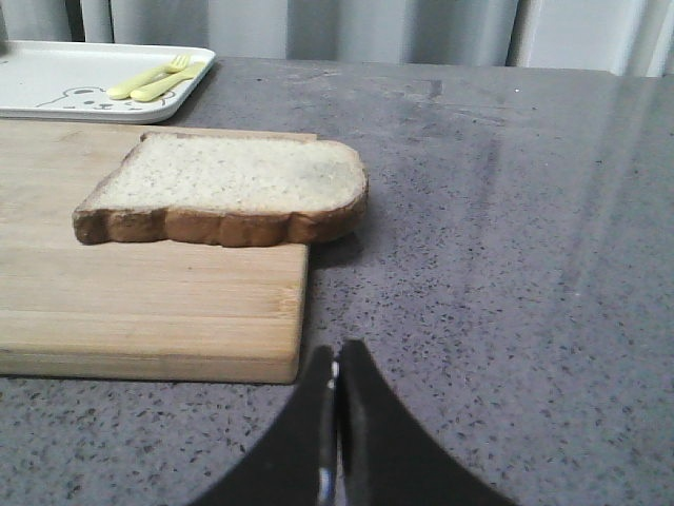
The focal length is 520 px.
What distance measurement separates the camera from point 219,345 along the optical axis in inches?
7.56

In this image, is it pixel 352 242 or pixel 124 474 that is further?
pixel 352 242

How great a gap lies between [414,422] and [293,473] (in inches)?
0.88

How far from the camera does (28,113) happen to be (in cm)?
42.1

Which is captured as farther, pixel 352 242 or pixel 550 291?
pixel 352 242

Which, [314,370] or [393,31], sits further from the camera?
[393,31]

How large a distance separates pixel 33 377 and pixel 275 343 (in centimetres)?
9.2

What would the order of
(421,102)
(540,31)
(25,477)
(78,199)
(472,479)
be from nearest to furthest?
(472,479)
(25,477)
(78,199)
(421,102)
(540,31)

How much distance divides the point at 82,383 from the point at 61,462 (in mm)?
34

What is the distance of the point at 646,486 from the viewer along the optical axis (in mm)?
168

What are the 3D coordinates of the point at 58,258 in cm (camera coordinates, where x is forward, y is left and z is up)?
(23.7, 12.5, -0.8)

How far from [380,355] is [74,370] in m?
0.12

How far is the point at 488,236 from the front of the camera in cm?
30.1

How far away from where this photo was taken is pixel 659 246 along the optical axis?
29.9cm

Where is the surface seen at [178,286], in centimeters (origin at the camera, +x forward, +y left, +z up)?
(22.3, 6.6, -1.9)

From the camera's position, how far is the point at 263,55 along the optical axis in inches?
28.03

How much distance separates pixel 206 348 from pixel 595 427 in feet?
0.47

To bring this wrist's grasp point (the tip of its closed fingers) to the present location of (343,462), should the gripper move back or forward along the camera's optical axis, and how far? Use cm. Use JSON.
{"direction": "back", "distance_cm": 2.8}

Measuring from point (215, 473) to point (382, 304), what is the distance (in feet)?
0.35

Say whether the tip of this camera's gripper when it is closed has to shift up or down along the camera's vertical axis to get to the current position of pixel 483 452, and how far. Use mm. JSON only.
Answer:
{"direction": "down", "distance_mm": 39}

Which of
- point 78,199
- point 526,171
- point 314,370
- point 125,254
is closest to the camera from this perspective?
point 314,370

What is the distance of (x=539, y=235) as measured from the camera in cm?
30.5

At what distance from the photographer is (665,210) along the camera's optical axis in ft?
1.12

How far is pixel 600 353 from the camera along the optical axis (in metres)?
0.22

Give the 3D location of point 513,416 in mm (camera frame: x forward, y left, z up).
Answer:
(190, -65, -64)

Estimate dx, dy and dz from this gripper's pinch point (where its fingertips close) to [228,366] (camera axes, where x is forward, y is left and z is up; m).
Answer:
(0.076, 0.042, -0.014)

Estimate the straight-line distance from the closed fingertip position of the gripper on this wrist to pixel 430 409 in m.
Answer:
0.09
